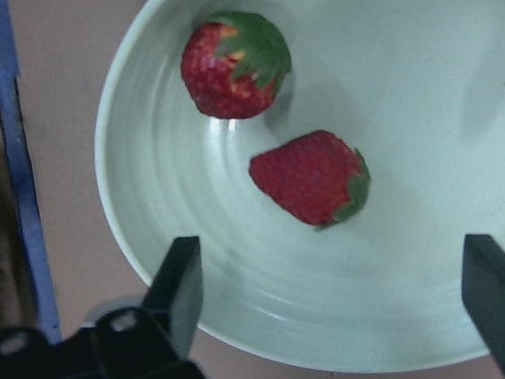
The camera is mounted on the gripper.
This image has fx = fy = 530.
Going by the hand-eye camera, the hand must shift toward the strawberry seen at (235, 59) up.
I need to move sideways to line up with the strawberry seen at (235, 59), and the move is 27 mm left.
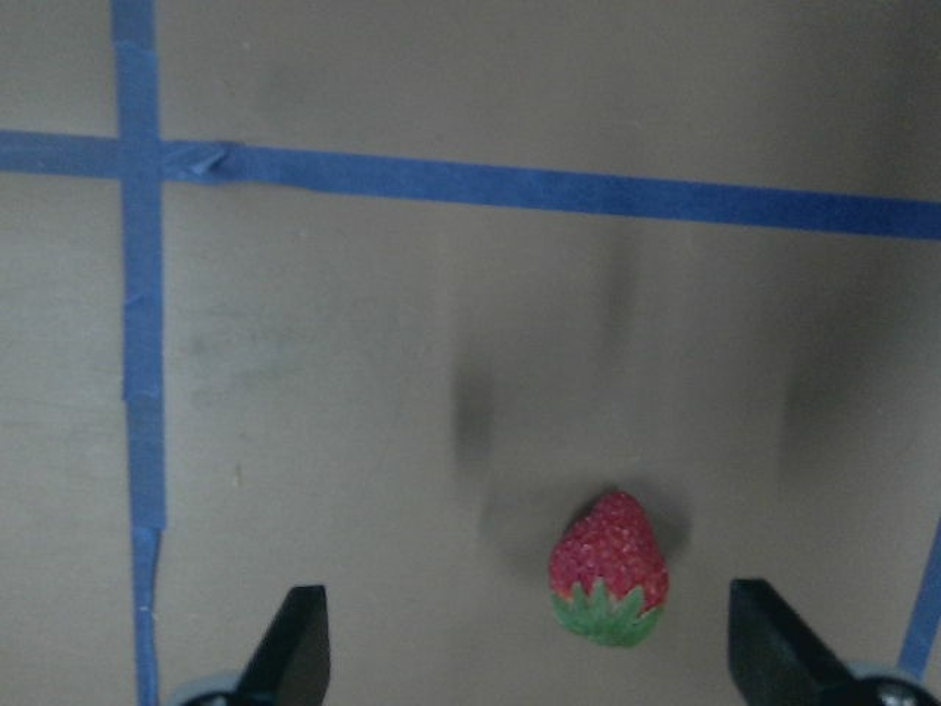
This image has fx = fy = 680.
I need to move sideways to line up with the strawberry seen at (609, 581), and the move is 23 mm right.
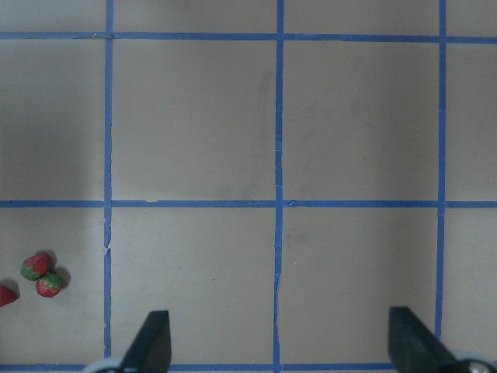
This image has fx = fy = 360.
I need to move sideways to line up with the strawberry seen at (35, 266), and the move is 305 mm left.
